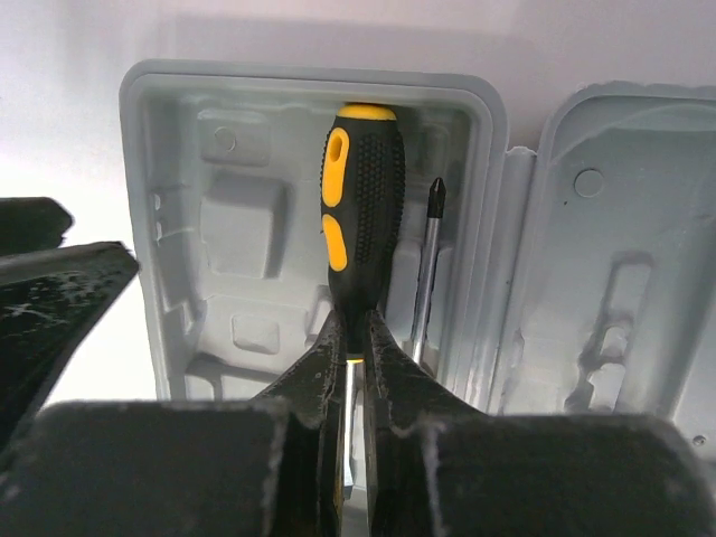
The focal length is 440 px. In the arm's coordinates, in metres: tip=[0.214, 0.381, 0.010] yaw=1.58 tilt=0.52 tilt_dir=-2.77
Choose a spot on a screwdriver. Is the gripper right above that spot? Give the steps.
Screwdriver: pixel (364, 156)
Spot straight below the gripper: (356, 317)
Gap right in the image ≈ 0.005 m
Gap up in the image ≈ 0.056 m
Image right, in the arm's axes = (cos(yaw), sin(yaw)) = (cos(1.58), sin(1.58)) = (-0.009, 1.000)
Image up, in the arm's axes = (-sin(yaw), cos(yaw)) = (-1.000, -0.009)
Move = gap right * image right + gap up * image up = 0.005 * (-0.009, 1.000) + 0.056 * (-1.000, -0.009) = (-0.056, 0.004) m
New position = tip + move = (0.214, 0.381) + (-0.056, 0.004) = (0.158, 0.385) m
Distance to move = sqrt((-0.056)^2 + 0.004^2) = 0.056 m
Lined up (within 0.02 m)? 0.056 >= 0.02, so no
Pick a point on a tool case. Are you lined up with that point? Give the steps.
Tool case: pixel (573, 297)
Spot straight below the gripper: (356, 317)
Gap right in the image ≈ 0.066 m
Gap up in the image ≈ 0.016 m
Image right, in the arm's axes = (cos(yaw), sin(yaw)) = (cos(1.58), sin(1.58)) = (-0.009, 1.000)
Image up, in the arm's axes = (-sin(yaw), cos(yaw)) = (-1.000, -0.009)
Move = gap right * image right + gap up * image up = 0.066 * (-0.009, 1.000) + 0.016 * (-1.000, -0.009) = (-0.017, 0.066) m
New position = tip + move = (0.214, 0.381) + (-0.017, 0.066) = (0.197, 0.447) m
Distance to move = sqrt((-0.017)^2 + 0.066^2) = 0.068 m
Lined up (within 0.02 m)? 0.068 >= 0.02, so no
